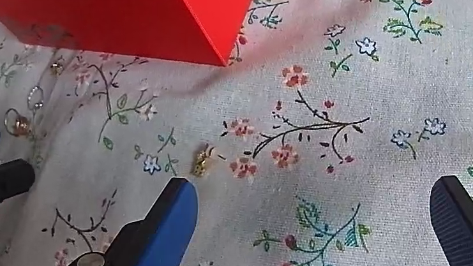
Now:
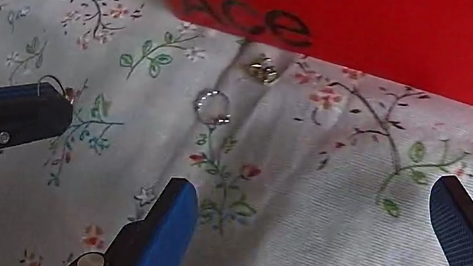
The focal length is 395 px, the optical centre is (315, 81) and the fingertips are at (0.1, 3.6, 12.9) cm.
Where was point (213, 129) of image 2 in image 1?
[35, 113]
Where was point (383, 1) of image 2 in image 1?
[87, 4]
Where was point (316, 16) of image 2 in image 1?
[70, 24]
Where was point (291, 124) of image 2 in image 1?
[65, 99]
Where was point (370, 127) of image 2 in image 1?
[100, 90]
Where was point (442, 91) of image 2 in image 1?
[157, 55]
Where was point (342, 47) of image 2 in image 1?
[93, 40]
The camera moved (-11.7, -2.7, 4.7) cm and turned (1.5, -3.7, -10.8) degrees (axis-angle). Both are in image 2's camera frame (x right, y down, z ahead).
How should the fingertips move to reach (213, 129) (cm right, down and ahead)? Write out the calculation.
Match in image 1: (35, 113)
Lens distortion: too large to triangulate
Depth by eye ~ 15.8 cm
Right of the camera = (x - centre x) * depth / focal length = (213 - 315) * 15.8 / 395 = -4.1 cm
Down from the camera = (y - centre y) * depth / focal length = (129 - 81) * 15.8 / 395 = 1.9 cm
Offset = (right, down, depth) - fingertips = (-4.1, 1.9, 15.8) - (0.1, 3.6, 12.9) = (-4.2, -1.7, 2.9) cm
Would the fingertips close on that exact spot? no
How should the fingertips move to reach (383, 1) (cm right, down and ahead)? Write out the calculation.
Match in image 1: (87, 4)
Lens distortion: too large to triangulate
Depth by eye ~ 12.3 cm
Right of the camera = (x - centre x) * depth / focal length = (383 - 315) * 12.3 / 395 = 2.1 cm
Down from the camera = (y - centre y) * depth / focal length = (1 - 81) * 12.3 / 395 = -2.5 cm
Offset = (right, down, depth) - fingertips = (2.1, -2.5, 12.3) - (0.1, 3.6, 12.9) = (2.0, -6.1, -0.6) cm
Would the fingertips close on that exact spot? no
